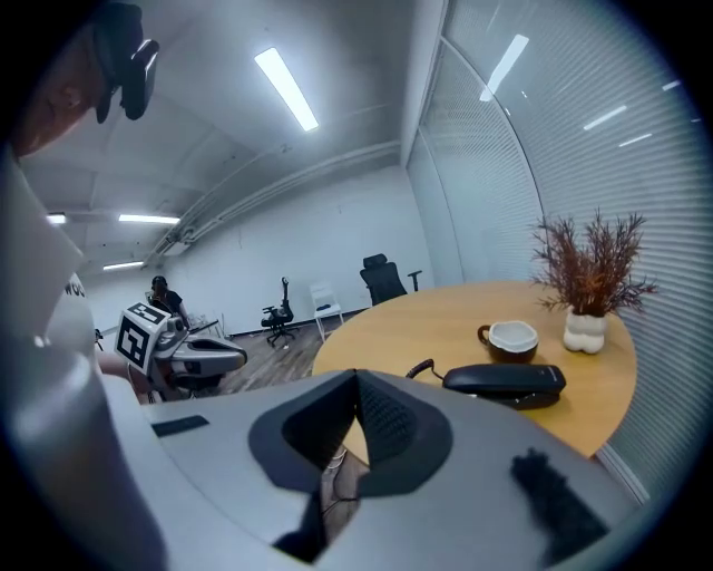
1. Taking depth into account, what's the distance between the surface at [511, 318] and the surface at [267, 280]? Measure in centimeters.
335.5
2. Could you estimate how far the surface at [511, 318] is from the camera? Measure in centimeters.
38.9
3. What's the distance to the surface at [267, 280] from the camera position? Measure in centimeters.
296.1
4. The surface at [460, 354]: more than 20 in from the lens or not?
No
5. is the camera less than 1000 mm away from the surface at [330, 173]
No
